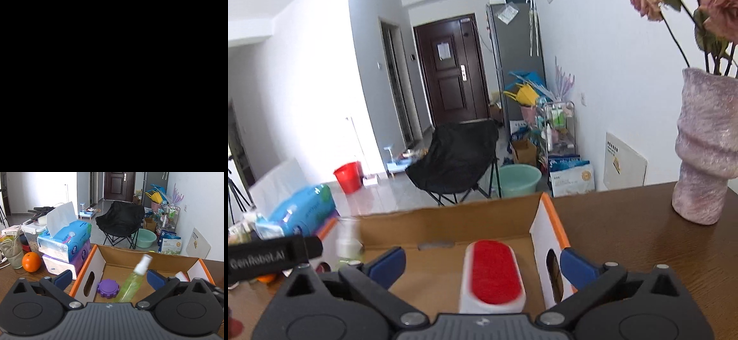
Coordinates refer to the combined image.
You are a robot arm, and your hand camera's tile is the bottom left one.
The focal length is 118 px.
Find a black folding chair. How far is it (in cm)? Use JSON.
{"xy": [120, 221], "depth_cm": 153.3}
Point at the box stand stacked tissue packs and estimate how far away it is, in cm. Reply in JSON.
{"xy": [65, 247], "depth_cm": 24.4}
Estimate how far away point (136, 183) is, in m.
3.91
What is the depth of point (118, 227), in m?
1.44
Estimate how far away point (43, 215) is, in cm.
29.4
